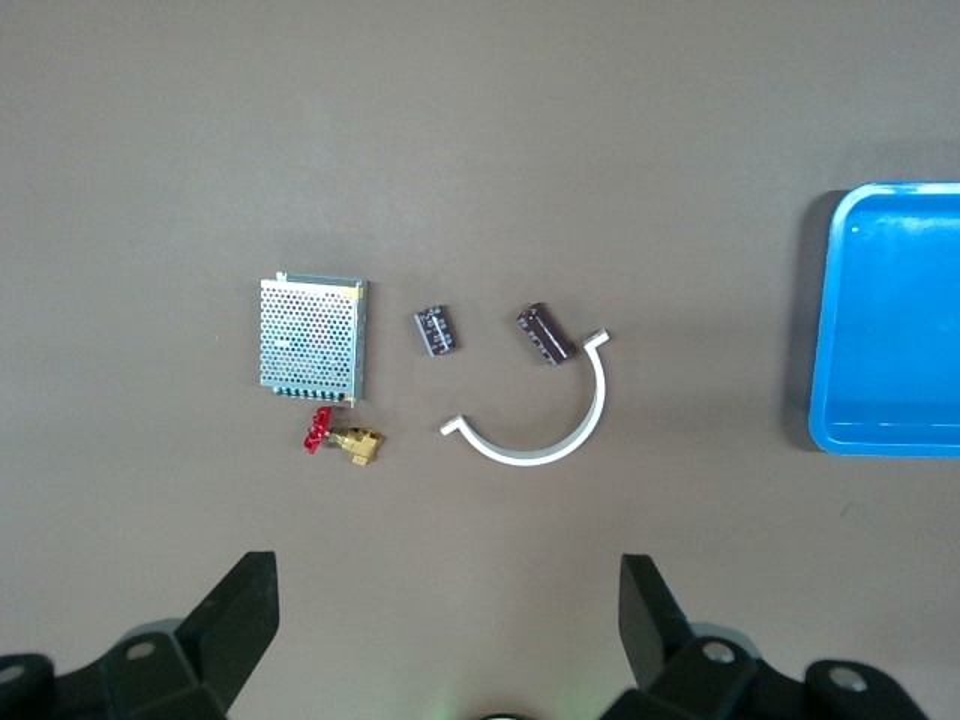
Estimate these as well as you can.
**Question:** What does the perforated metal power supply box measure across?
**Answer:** roughly 105 mm

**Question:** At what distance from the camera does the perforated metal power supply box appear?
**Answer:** roughly 583 mm

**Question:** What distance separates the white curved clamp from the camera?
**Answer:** roughly 617 mm

